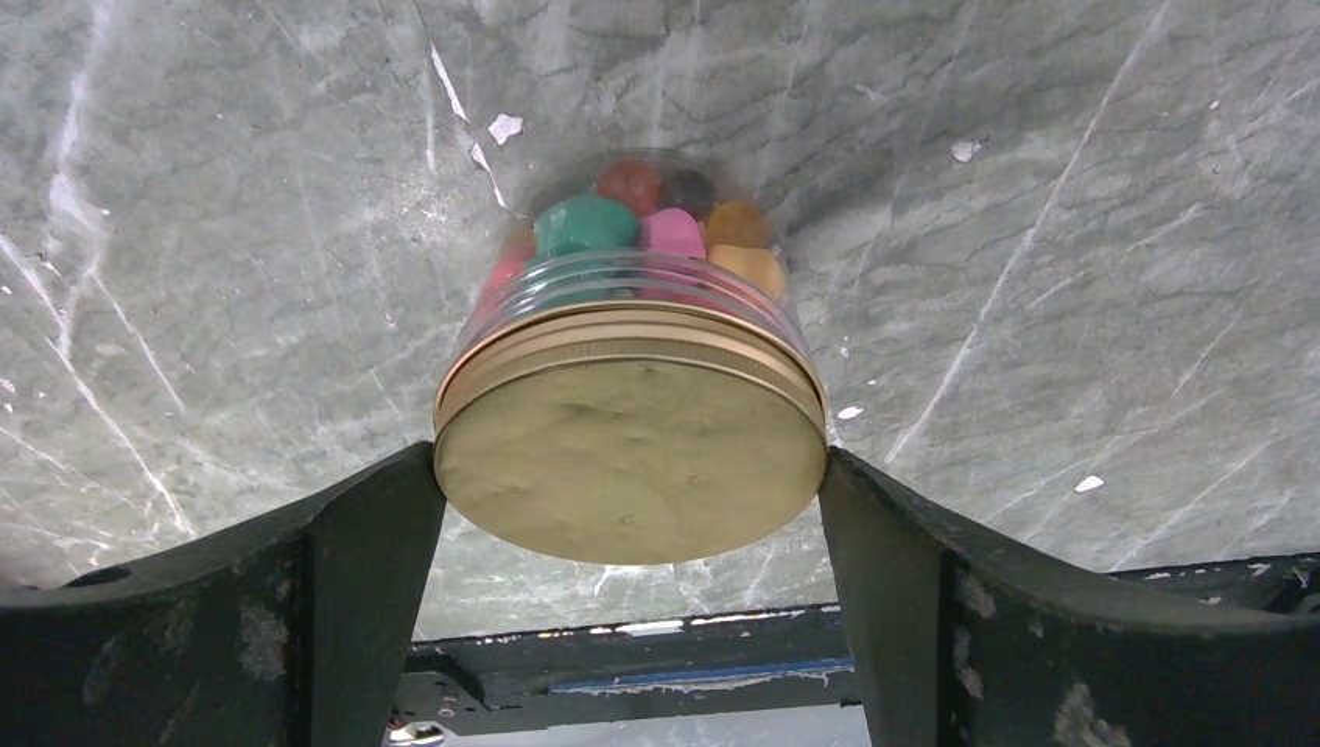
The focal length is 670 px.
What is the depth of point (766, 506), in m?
0.144
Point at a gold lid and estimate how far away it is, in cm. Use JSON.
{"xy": [629, 413], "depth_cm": 12.5}
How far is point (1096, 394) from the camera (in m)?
0.222
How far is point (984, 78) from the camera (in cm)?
15.1
